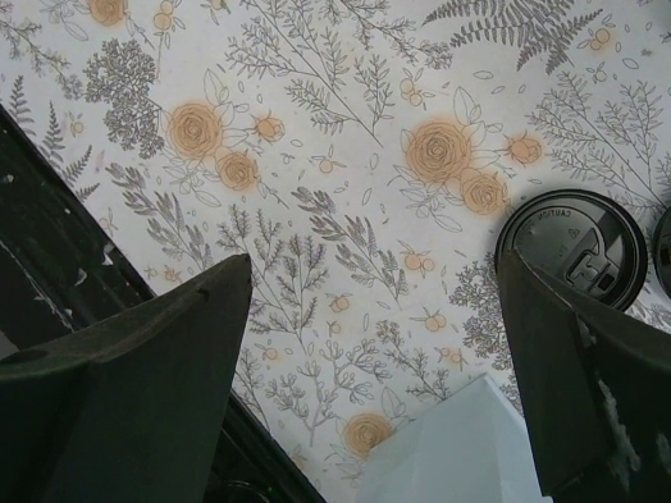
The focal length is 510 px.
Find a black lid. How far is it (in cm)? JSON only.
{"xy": [576, 234], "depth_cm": 32.8}
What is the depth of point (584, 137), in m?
0.322
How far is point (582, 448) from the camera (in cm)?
9.0
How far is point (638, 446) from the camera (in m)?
0.071
